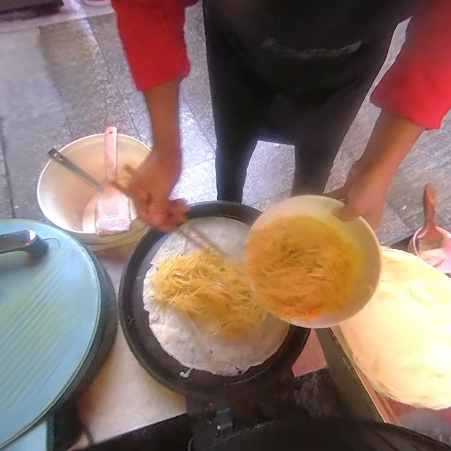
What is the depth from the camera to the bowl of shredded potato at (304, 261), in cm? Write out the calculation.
Edge pixels: (244, 261), (381, 261)
True size parallel to the image plane ≈ 22.3 cm
Size in pixels = 381 - 244 = 137 px
Focal length ≈ 260 px
Depth = focal length * true size / size in pixels = 260 * 22.3 / 137 = 42.3 cm
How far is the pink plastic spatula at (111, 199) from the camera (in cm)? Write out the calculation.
Edge pixels: (113, 126), (113, 234)
True size parallel to the image plane ≈ 23.4 cm
Size in pixels = 234 - 126 = 108 px
Depth = focal length * true size / size in pixels = 260 * 23.4 / 108 = 56.3 cm
